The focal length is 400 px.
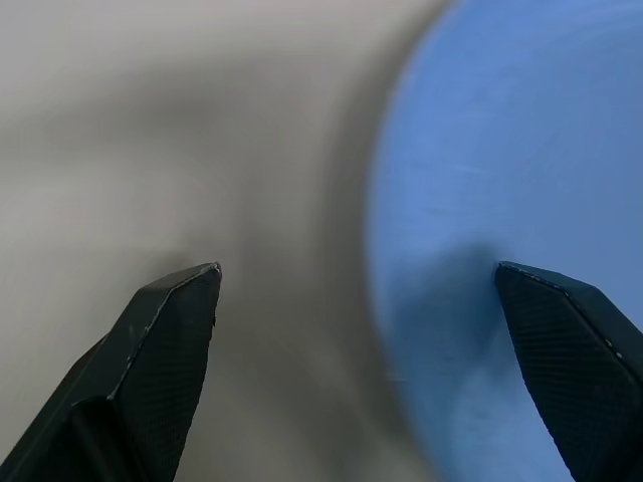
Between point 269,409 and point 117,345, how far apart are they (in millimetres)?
44

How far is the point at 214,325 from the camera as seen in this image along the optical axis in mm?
97

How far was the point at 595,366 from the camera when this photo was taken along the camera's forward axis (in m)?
0.065

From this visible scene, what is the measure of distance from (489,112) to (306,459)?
99mm

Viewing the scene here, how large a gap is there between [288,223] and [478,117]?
0.187 ft

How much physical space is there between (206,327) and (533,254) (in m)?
0.085

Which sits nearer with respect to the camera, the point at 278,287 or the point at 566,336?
the point at 566,336

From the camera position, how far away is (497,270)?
0.097 metres

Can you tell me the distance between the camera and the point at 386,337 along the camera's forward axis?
9.7 centimetres

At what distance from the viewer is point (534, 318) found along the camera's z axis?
0.274 ft

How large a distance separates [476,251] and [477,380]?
3.2cm

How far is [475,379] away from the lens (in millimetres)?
94

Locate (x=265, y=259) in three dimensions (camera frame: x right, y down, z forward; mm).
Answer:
(-14, 5, 103)

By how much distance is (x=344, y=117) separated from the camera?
0.372ft

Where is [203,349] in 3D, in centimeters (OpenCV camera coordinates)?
(-2.6, 2.4, 8.7)

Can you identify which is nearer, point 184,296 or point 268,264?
point 184,296

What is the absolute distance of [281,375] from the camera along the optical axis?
9.7 centimetres

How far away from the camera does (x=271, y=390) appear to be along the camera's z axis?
0.096 meters

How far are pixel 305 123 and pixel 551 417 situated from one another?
93mm

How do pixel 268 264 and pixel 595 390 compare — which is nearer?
pixel 595 390

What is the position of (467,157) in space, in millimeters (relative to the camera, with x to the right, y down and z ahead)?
(38, -22, 103)
